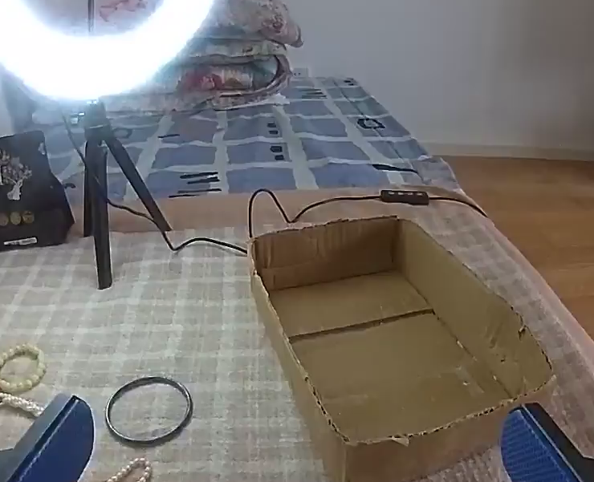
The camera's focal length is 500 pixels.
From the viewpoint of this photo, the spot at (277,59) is 47.7in away.
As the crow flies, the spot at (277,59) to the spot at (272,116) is 6.8in.
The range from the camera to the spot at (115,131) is 43.2in.
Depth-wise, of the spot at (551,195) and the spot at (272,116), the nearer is the spot at (272,116).
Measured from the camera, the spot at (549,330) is 16.5in away.
